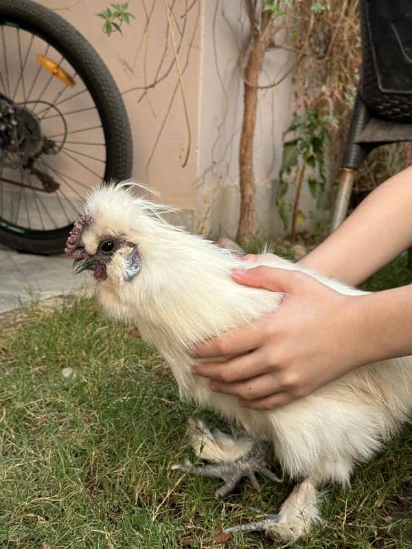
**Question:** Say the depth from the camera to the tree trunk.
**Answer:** Maybe 2.43 m.

